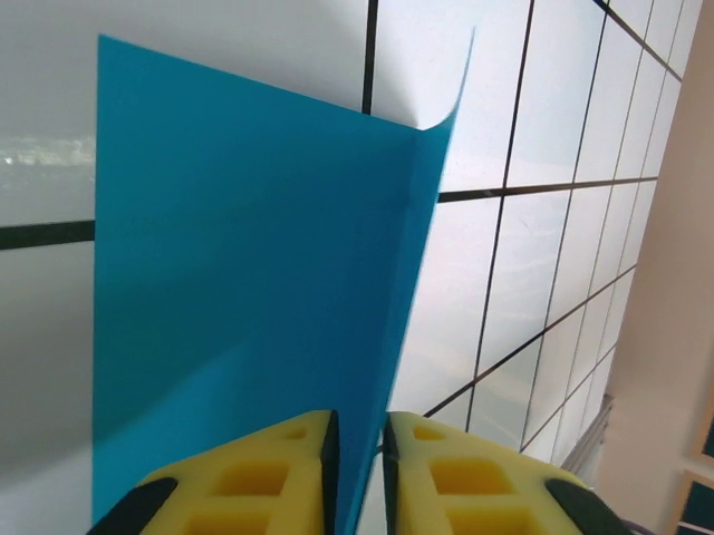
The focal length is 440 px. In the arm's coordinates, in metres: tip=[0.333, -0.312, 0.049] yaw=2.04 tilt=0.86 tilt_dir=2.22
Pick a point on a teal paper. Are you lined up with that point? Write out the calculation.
Teal paper: at (263, 211)
Going straight down, the gripper lands at: (251, 367)
Offset right in the picture ~ 0.007 m
Offset up in the picture ~ 0.041 m
Picture right, in the arm's axes = (cos(yaw), sin(yaw)) = (cos(2.04), sin(2.04)) = (-0.452, 0.892)
Picture up, in the arm's axes = (-sin(yaw), cos(yaw)) = (-0.892, -0.452)
Move = offset right * picture right + offset up * picture up = 0.007 * (-0.452, 0.892) + 0.041 * (-0.892, -0.452) = (-0.040, -0.012) m
New position = tip + move = (0.333, -0.312) + (-0.040, -0.012) = (0.293, -0.324) m
Distance to move = sqrt((-0.040)**2 + (-0.012)**2) = 0.042 m
Lined up (within 0.02 m)? 0.042 >= 0.02, so no
